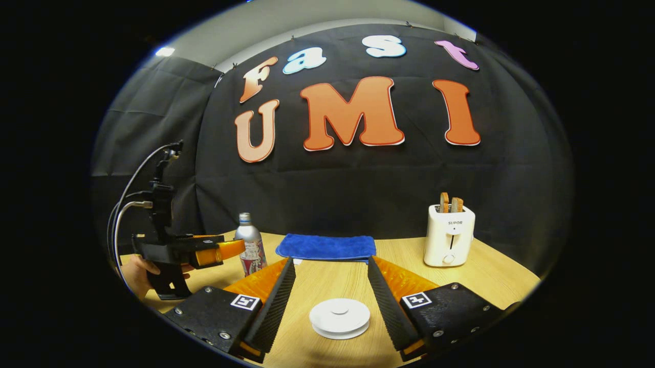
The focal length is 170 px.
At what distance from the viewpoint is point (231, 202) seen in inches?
30.04

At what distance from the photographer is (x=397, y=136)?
0.481m

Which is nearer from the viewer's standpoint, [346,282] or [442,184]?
[346,282]

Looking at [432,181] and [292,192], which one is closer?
[432,181]

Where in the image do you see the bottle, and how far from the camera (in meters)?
(250,251), 0.289 meters

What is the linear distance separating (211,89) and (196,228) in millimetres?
1118

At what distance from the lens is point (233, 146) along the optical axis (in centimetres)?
71.1

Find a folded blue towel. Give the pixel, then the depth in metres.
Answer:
[325,247], 0.521 metres

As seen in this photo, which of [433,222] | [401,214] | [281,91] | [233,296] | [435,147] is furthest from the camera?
[281,91]

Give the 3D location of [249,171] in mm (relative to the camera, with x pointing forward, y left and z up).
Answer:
(692, 367, 86)

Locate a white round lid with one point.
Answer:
(340, 317)

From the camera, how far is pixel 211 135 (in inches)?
30.52

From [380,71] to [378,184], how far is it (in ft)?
1.636

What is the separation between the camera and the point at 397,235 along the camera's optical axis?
55.0 cm

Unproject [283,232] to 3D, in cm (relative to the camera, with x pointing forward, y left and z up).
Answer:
(68.7, 20.2, -22.6)

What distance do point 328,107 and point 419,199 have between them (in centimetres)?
49.6

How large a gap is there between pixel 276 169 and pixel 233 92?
664 millimetres

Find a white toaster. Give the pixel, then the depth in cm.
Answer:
(450, 235), 28.2 cm

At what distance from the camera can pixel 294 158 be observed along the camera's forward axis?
2.009 ft

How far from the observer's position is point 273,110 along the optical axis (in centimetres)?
61.3

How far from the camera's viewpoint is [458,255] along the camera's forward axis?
0.870 feet
